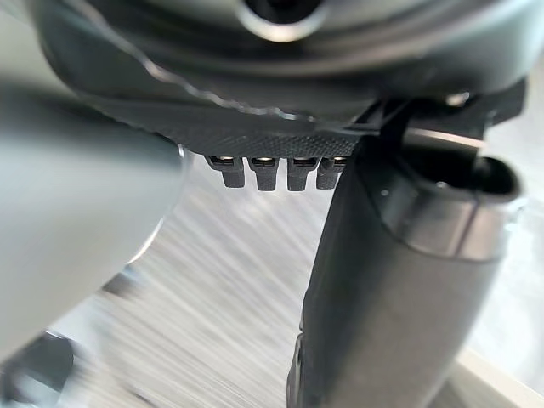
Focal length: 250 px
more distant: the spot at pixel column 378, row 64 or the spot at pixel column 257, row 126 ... the spot at pixel column 257, row 126
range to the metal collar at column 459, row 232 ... 0.042 metres
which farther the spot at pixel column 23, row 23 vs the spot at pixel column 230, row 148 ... the spot at pixel column 23, row 23
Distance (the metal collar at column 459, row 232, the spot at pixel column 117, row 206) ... 0.158 metres
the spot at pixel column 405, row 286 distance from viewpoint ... 0.049 metres
